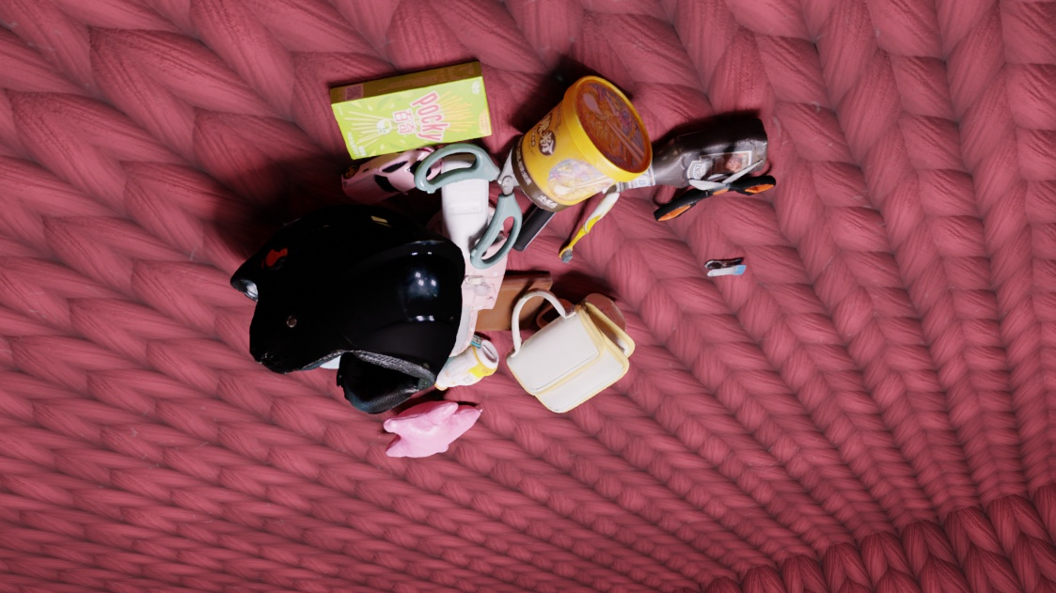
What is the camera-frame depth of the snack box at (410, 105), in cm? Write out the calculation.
Opposite edges: (336, 123), (486, 95)
True span parallel to the image plane ≈ 16.0 cm
Span in pixels = √((486 − 336)² + (123 − 95)²) = 153 px
Focal length ≈ 860 px
Distance from the camera = focal length × true span ÷ span in pixels = 860 × 16.0 ÷ 153 = 89.9 cm
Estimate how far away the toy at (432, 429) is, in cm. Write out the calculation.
Opposite edges: (383, 424), (480, 414)
True span parallel to the image plane ≈ 17.0 cm
Span in pixels = √((480 − 383)² + (424 − 414)²) = 98 px
Distance from the camera = focal length × true span ÷ span in pixels = 860 × 17.0 ÷ 98 = 149.2 cm
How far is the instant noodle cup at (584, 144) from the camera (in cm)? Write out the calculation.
Opposite edges: (612, 83), (505, 192)
True span parallel to the image plane ≈ 16.5 cm
Span in pixels = √((612 − 505)² + (192 − 83)²) = 153 px
Distance from the camera = focal length × true span ÷ span in pixels = 860 × 16.5 ÷ 153 = 92.7 cm
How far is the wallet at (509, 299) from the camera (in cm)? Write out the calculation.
Opposite edges: (475, 330), (550, 274)
True span parallel to the image plane ≈ 13.3 cm
Span in pixels = √((550 − 475)² + (330 − 274)²) = 94 px
Distance from the camera = focal length × true span ÷ span in pixels = 860 × 13.3 ÷ 94 = 121.7 cm
